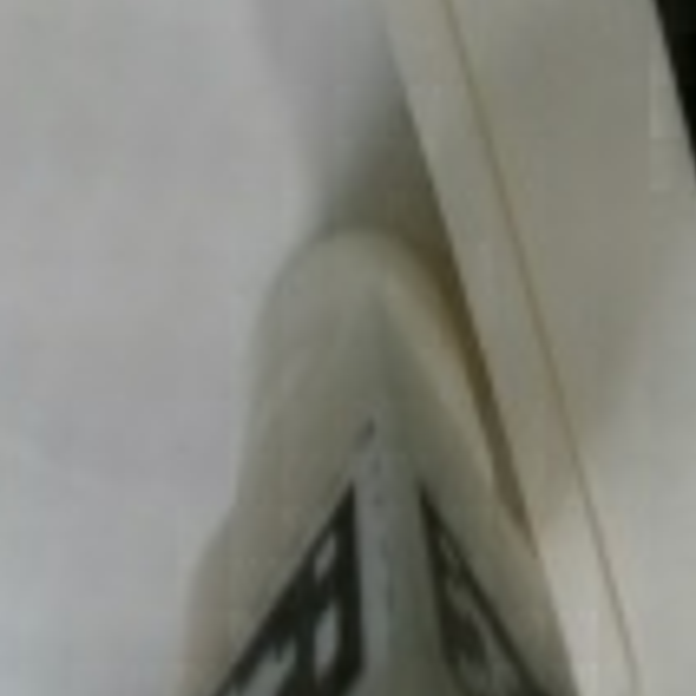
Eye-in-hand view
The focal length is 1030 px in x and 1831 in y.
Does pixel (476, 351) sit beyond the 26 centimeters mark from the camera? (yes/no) No.
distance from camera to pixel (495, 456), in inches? I'd say 5.2 inches.
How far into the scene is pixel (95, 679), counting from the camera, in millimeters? Roughly 157 millimeters.
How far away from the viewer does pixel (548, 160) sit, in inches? I'd estimate 4.8 inches.
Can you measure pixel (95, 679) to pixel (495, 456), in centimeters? Somewhere around 6.5 centimeters.
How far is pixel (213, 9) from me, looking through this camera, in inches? 5.6 inches from the camera.
